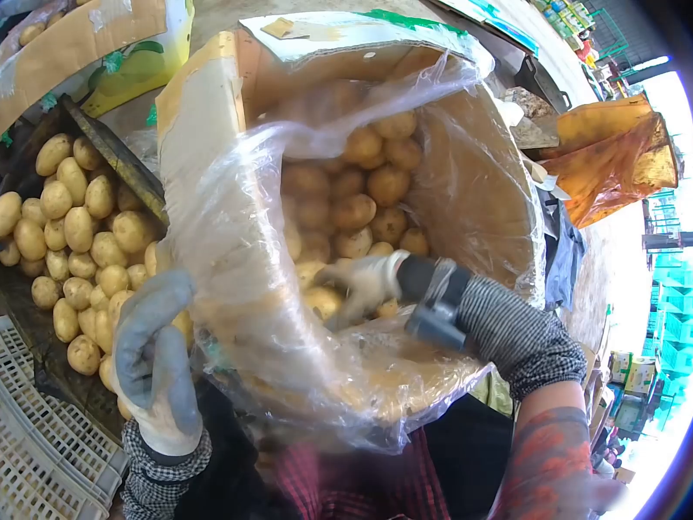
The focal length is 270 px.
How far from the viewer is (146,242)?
1.159 feet

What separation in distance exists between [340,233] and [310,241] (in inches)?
2.82

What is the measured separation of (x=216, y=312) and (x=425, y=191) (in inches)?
16.27

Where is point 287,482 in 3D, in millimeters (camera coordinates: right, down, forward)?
(-73, 326, 281)

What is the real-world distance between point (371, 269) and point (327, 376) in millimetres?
157

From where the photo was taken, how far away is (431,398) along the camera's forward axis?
0.821ft

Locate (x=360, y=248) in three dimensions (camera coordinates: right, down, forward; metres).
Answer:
(0.029, -0.024, 0.545)

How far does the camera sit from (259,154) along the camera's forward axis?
0.193 metres

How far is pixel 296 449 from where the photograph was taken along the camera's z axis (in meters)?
0.355

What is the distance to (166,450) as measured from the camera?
0.436 ft

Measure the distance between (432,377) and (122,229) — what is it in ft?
1.647

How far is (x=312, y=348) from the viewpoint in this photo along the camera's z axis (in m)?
0.207

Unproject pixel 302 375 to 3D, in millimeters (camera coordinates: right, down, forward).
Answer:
(-35, 97, 206)

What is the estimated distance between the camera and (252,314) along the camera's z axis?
8.20 inches

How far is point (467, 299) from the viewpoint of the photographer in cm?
27.4

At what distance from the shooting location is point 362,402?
22.3 centimetres
